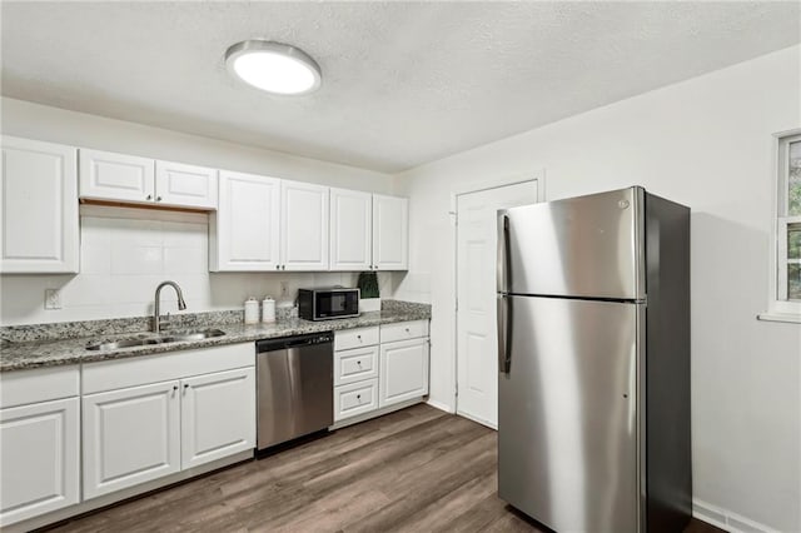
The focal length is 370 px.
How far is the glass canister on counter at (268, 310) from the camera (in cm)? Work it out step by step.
Opposite edges: (268, 296), (268, 323)
True span ≈ 23.1 cm
Span in the image = 323 − 296 = 27 px
Distance = focal length × true span / span in the image = 370 × 23.1 / 27 = 316.6 cm
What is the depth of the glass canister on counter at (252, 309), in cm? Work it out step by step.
Opposite edges: (252, 297), (252, 324)
True span ≈ 22.6 cm
Span in the image = 324 − 297 = 27 px
Distance = focal length × true span / span in the image = 370 × 22.6 / 27 = 309.7 cm
